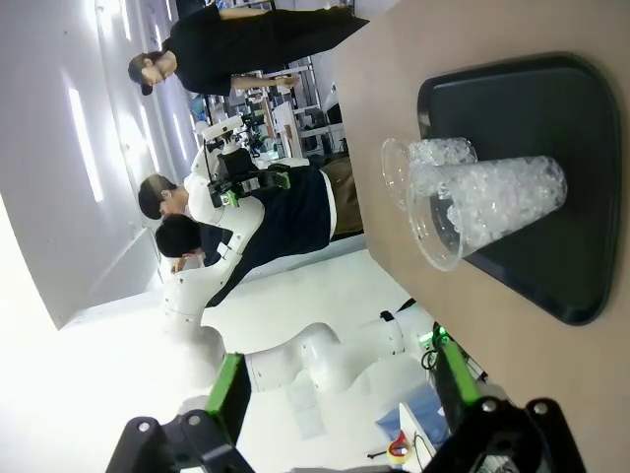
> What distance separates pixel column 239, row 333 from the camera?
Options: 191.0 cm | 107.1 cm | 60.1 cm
191.0 cm
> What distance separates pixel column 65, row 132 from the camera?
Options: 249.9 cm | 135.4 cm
249.9 cm
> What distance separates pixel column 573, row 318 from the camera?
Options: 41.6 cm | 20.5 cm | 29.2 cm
29.2 cm
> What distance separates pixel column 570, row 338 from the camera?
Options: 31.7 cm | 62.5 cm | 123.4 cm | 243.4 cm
31.7 cm
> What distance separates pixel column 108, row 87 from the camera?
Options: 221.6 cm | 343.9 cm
343.9 cm
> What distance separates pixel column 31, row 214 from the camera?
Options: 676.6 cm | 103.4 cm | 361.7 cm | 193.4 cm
193.4 cm
